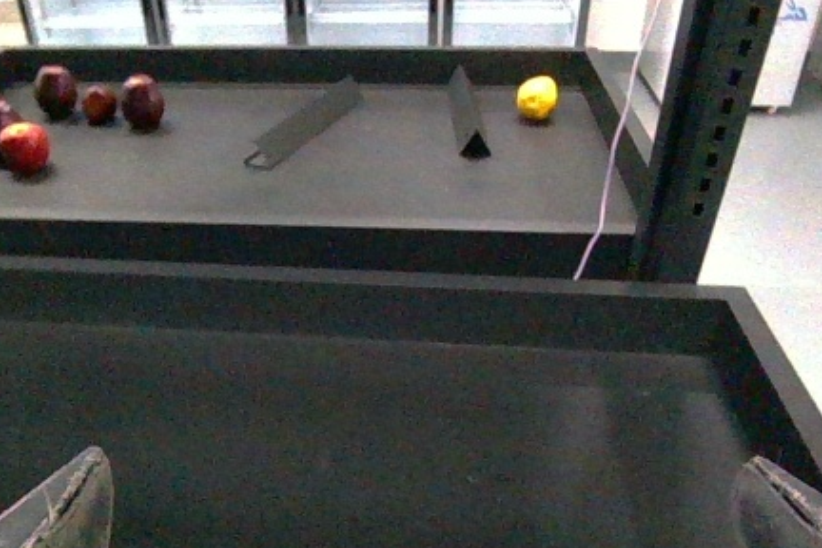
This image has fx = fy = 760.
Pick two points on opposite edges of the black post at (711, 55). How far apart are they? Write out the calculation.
Real size ≈ 7.2 cm
Edge pixels: (675, 44), (759, 70)
Apparent size = √((759 - 675)² + (70 - 44)²) = 88 px
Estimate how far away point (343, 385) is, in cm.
72.7
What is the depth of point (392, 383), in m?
0.729
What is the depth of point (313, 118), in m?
1.277
